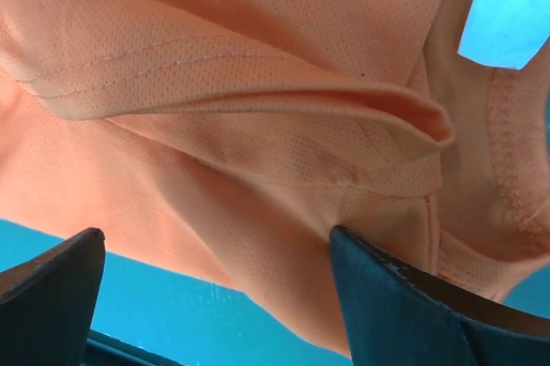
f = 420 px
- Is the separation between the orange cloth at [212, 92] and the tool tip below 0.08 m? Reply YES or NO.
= YES.
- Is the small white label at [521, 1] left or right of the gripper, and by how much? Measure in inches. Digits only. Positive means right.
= 2.8
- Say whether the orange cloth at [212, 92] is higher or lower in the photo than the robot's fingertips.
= Higher.
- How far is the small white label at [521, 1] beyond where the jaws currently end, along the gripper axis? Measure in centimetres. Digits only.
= 1.2
